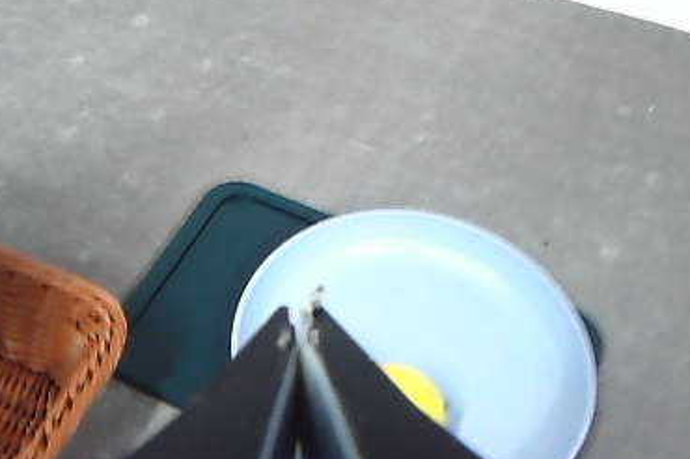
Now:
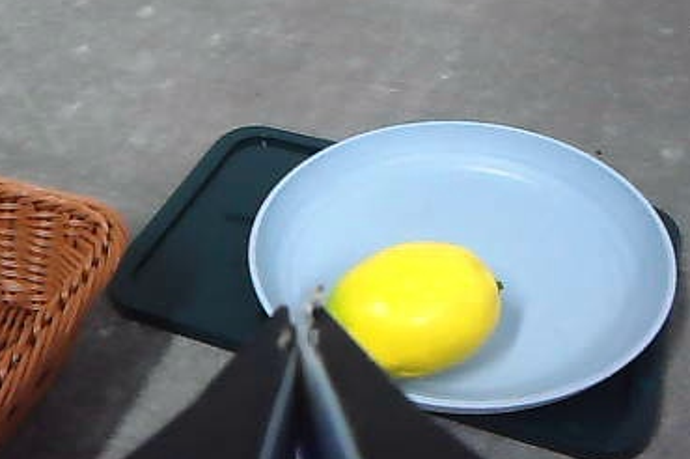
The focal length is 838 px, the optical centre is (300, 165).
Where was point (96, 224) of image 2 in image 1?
[100, 315]
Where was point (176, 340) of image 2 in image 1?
[161, 407]
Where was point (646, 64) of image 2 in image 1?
[601, 148]
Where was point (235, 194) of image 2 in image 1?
[222, 256]
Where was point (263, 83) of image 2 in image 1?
[251, 125]
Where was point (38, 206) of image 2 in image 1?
[47, 288]
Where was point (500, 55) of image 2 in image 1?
[472, 119]
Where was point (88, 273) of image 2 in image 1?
[94, 370]
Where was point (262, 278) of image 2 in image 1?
hidden
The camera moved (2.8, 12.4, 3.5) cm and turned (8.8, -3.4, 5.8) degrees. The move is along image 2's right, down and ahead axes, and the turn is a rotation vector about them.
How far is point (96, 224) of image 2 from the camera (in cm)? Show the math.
Same point in image 1: (100, 315)
Lens distortion: small
With the camera's turn undone = (100, 315) rotated by (-8.8, 3.4, -5.8) degrees = (168, 468)
Shift in y = 468 − 224 = 244 px
Pixels from centre = 468 − 165 = 303 px
Depth = (focal length × move down − pixels from centre × move ahead) ÷ shift = (838 × 12.4 − 303 × 3.5) ÷ 244 = (10391.2 − 1060.5) ÷ 244 = 9330.7 ÷ 244 = 38.2 cm
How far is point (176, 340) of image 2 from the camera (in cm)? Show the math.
Same point in image 1: (161, 407)
Lens distortion: small
With the camera's turn undone = (161, 407) rotated by (-8.8, 3.4, -5.8) degrees = (238, 563)
Shift in y = 563 − 340 = 223 px
Pixels from centre = 563 − 165 = 398 px
Depth = (focal length × move down − pixels from centre × move ahead) ÷ shift = (838 × 12.4 − 398 × 3.5) ÷ 223 = (10391.2 − 1393) ÷ 223 = 8998.2 ÷ 223 = 40.4 cm
